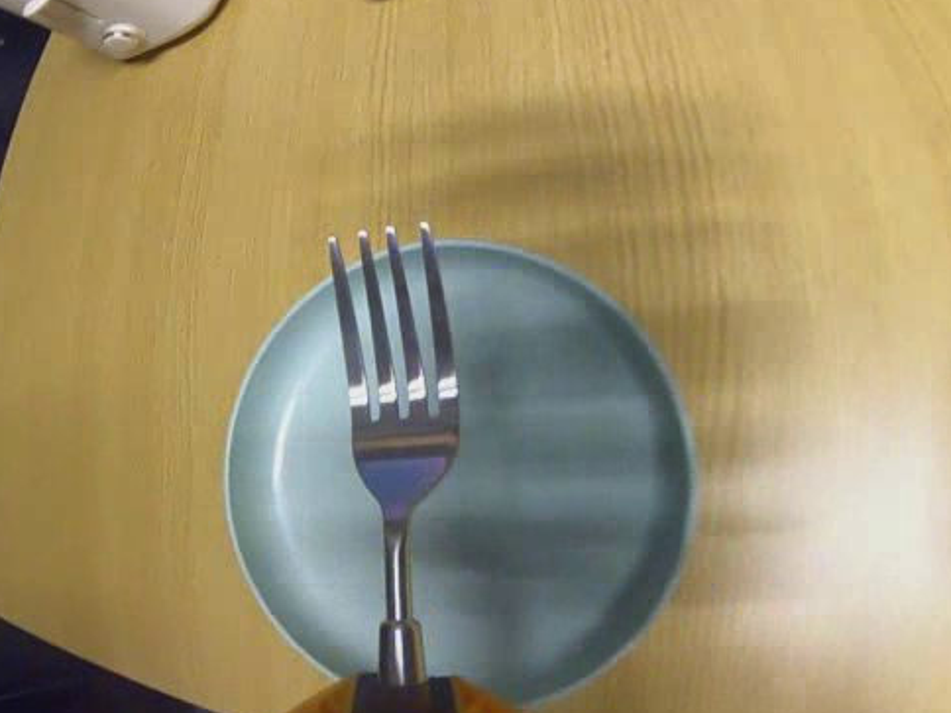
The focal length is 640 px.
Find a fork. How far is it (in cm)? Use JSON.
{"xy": [384, 397], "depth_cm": 15.4}
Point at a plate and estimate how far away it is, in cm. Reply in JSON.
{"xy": [559, 511], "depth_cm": 25.0}
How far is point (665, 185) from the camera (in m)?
0.240
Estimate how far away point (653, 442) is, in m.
0.230
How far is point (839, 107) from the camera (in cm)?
20.1
